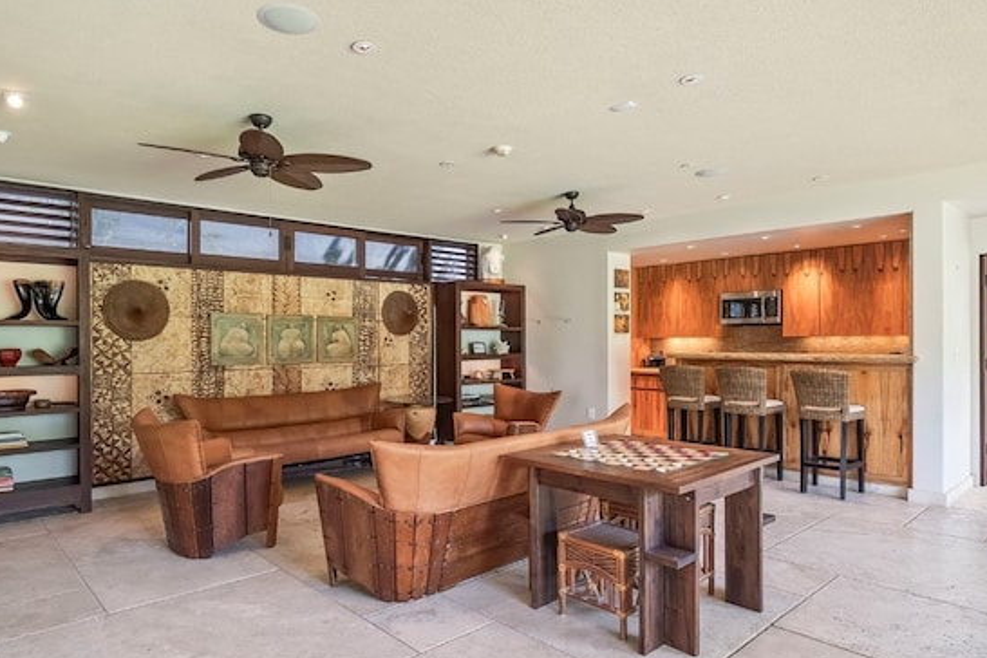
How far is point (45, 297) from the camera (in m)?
5.186
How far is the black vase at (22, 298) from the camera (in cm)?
510.9
